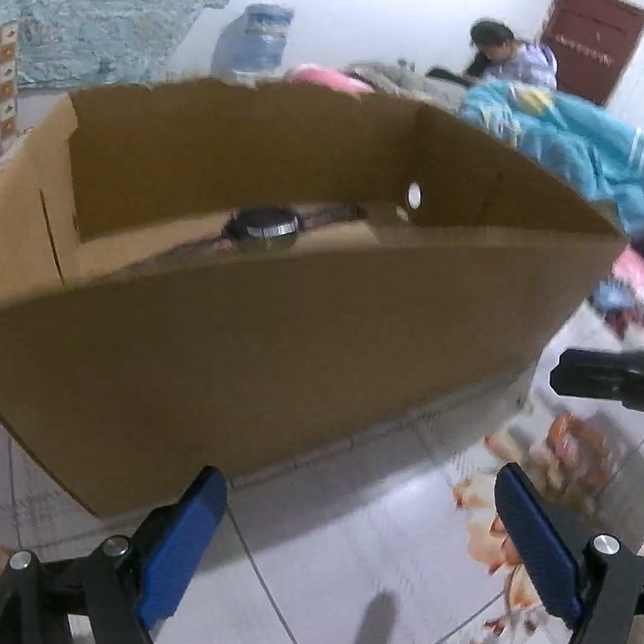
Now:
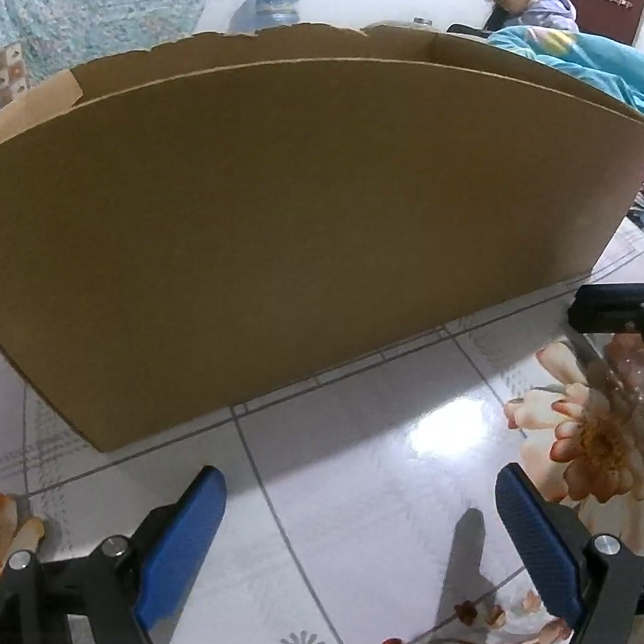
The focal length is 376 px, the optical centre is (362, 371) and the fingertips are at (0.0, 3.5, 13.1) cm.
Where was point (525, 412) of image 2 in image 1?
[472, 493]
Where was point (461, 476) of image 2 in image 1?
[418, 547]
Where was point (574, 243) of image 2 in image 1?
[526, 335]
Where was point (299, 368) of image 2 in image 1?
[278, 452]
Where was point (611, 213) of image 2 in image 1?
[563, 308]
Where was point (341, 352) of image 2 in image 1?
[316, 438]
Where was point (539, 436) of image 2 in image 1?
[482, 513]
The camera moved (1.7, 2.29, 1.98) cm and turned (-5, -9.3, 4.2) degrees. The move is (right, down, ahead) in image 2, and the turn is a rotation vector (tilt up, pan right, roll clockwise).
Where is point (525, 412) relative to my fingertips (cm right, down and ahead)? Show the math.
Same point in image 1: (472, 493)
Lens distortion: too large to triangulate
Depth by eye: about 14.8 cm
Right of the camera: about 6.9 cm
Down from the camera: about 1.7 cm
Offset = (right, down, depth) - fingertips = (6.9, 1.7, 14.8) - (0.0, 3.5, 13.1) = (6.9, -1.8, 1.7) cm
Would closing now pinch that exact spot? no
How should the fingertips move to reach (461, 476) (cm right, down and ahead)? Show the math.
Same point in image 1: (418, 547)
Lens distortion: too large to triangulate
Depth by eye: about 13.0 cm
Right of the camera: about 3.6 cm
Down from the camera: about 3.8 cm
Offset = (right, down, depth) - fingertips = (3.6, 3.8, 13.0) - (0.0, 3.5, 13.1) = (3.6, 0.3, -0.1) cm
Would closing now pinch that exact spot? maybe
